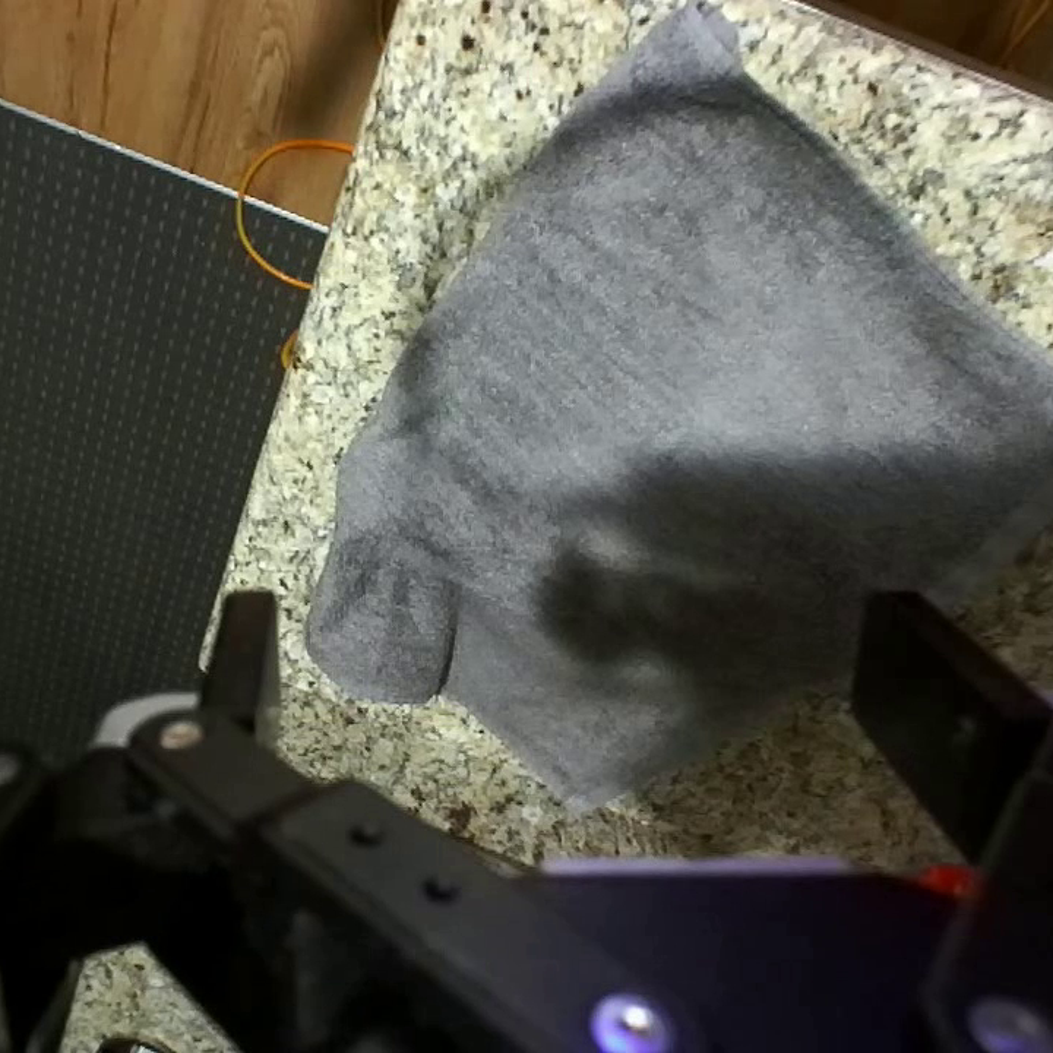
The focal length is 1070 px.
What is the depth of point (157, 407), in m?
1.61
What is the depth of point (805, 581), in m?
0.60
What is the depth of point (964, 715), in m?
0.13
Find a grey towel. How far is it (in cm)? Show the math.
Location: (715, 429)
Endpoints: (447, 692), (903, 224)
Size in the image = √((903 - 447)² + (692 - 224)²) = 653 px
True size ≈ 37.7 cm
Distance = focal length · true size / size in the image = 1070 · 37.7 / 653 = 61.8 cm
